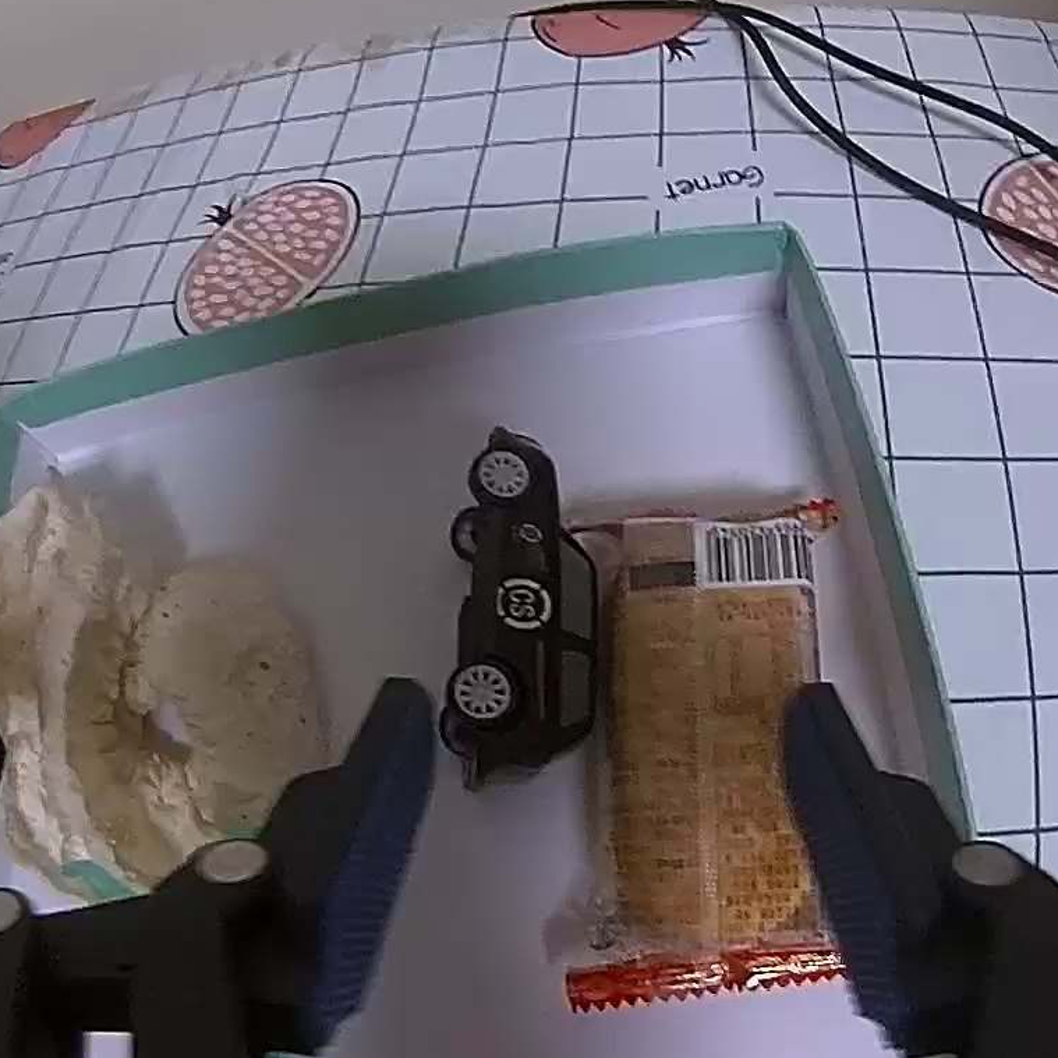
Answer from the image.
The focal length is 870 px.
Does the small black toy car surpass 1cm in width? Yes.
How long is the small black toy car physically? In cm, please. 6.0
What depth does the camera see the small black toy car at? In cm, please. 13.9
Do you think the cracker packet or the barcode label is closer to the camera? cracker packet
